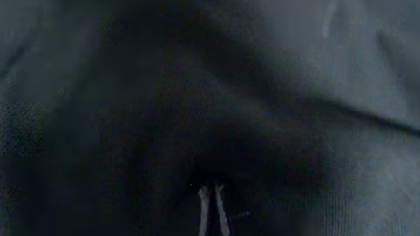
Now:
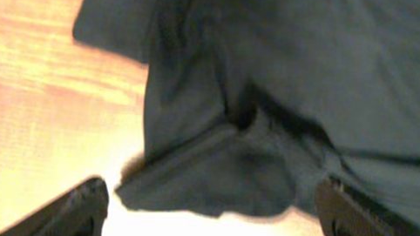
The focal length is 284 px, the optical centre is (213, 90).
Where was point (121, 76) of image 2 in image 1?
out of view
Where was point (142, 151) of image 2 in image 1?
out of view
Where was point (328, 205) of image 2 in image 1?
on the gripper
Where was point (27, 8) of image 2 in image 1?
out of view
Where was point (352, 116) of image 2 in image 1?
out of view
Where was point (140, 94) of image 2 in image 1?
out of view
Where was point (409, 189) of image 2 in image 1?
out of view
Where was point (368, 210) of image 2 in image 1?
on the gripper
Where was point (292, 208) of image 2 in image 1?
out of view
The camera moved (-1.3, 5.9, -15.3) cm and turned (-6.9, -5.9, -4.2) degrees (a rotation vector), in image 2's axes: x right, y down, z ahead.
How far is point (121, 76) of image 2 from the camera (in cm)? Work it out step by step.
Match in image 1: out of view, so can't triangulate
Depth ≈ 25.1 cm
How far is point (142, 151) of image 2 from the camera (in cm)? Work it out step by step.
Match in image 1: out of view, so can't triangulate
Depth ≈ 25.0 cm
